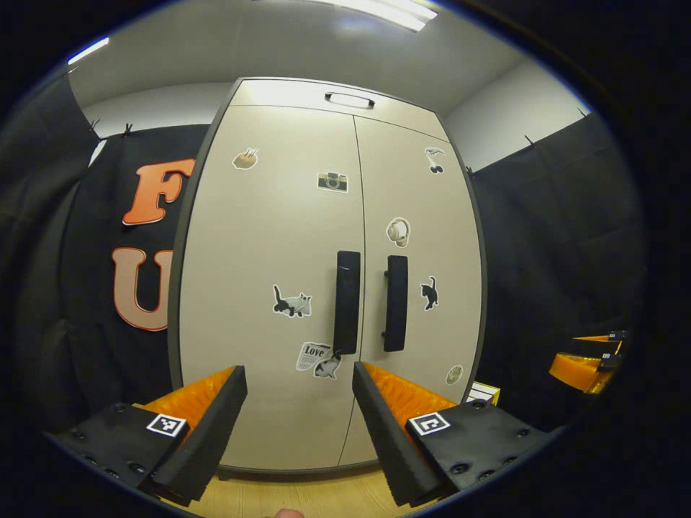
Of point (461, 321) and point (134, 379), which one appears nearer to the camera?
point (461, 321)

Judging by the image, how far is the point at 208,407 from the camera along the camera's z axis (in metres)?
0.073

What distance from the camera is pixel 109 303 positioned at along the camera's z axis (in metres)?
0.493

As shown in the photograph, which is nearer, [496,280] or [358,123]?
[358,123]

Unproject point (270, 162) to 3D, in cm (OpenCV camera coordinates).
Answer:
(-11.4, -17.9, 32.8)

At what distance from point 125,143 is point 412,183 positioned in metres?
1.276

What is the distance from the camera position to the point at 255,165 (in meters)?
0.319

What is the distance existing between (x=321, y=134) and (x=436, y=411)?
1.500ft

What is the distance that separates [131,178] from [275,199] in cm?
86.4

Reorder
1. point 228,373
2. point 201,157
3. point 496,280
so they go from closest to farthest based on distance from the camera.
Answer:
point 228,373
point 201,157
point 496,280

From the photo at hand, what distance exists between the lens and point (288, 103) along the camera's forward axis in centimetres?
38.5

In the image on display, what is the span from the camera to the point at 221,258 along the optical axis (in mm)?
276

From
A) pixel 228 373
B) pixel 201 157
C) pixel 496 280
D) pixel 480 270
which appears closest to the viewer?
pixel 228 373

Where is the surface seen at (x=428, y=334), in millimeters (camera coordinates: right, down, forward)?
(140, 135, 340)

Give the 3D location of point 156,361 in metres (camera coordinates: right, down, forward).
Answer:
(-0.647, 0.426, 0.533)

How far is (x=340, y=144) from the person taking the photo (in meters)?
0.374

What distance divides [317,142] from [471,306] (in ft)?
1.420

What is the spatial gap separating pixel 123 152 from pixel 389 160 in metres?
1.168

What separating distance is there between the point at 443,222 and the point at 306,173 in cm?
25.8

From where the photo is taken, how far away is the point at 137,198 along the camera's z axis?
0.590m

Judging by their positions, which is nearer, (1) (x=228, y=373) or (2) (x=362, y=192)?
(1) (x=228, y=373)

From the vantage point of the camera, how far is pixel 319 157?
1.160 ft

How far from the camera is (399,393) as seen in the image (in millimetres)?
103
